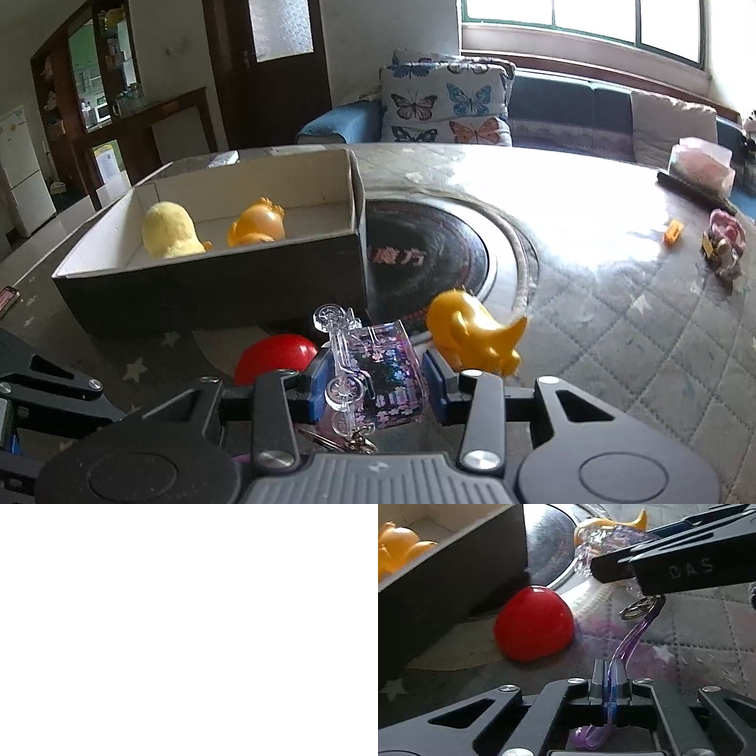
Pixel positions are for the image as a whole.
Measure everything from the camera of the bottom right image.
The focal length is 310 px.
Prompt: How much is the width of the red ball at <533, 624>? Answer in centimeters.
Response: Best guess: 5.7 cm.

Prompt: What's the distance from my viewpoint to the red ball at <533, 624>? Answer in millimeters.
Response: Approximately 202 mm.

